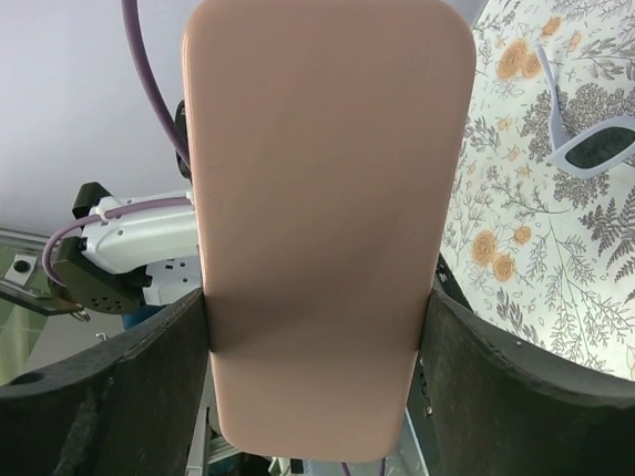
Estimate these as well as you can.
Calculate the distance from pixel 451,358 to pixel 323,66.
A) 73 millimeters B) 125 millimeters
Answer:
A)
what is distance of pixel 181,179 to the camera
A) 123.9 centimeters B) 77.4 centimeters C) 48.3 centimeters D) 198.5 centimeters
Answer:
B)
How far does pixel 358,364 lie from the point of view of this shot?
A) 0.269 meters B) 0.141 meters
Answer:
B)
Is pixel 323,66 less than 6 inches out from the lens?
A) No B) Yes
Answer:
B)
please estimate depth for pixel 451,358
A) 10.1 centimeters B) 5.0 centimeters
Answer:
A)
